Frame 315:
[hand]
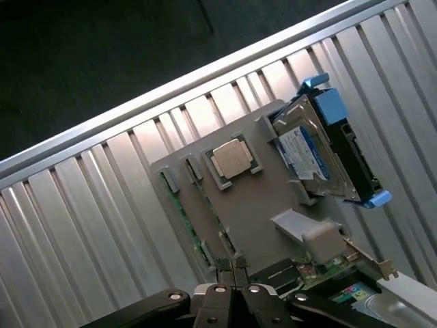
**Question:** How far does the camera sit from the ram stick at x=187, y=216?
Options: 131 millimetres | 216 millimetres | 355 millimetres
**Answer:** 355 millimetres

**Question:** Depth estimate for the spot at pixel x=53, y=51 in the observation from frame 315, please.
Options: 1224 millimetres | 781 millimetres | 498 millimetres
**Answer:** 1224 millimetres

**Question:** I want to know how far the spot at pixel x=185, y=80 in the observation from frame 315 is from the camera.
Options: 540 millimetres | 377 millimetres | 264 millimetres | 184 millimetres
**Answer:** 377 millimetres

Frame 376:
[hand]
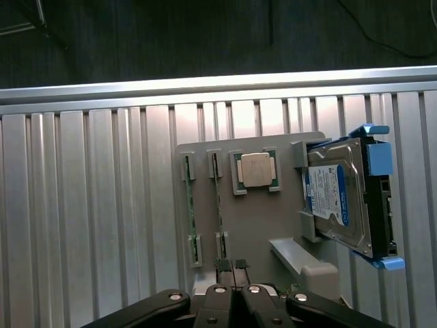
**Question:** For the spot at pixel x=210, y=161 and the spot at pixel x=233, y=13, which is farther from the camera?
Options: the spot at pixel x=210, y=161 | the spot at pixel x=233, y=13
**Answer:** the spot at pixel x=233, y=13

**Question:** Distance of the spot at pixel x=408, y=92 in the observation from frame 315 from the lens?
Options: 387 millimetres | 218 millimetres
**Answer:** 387 millimetres

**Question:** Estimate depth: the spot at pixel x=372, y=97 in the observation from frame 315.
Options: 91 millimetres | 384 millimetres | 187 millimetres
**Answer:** 384 millimetres

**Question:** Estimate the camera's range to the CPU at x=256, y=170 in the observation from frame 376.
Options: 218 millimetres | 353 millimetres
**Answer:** 353 millimetres

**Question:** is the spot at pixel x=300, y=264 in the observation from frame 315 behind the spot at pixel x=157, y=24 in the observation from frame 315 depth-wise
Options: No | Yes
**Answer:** No

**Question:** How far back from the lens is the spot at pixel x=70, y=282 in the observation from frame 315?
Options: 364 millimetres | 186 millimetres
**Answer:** 364 millimetres

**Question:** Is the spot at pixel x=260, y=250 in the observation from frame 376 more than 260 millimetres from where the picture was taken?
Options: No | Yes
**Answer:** Yes

